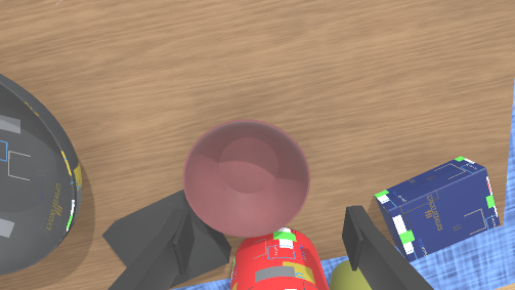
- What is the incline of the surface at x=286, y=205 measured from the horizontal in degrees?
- approx. 62°
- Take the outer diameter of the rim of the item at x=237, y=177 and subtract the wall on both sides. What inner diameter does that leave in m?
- approx. 0.08 m
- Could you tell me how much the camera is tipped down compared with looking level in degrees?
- approx. 75°
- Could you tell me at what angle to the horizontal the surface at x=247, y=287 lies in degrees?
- approx. 90°
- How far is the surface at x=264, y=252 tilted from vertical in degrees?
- approx. 0°
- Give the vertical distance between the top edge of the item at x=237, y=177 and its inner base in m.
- approx. 0.03 m
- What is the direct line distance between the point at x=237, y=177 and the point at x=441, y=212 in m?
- approx. 0.16 m
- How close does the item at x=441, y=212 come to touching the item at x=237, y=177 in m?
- approx. 0.06 m
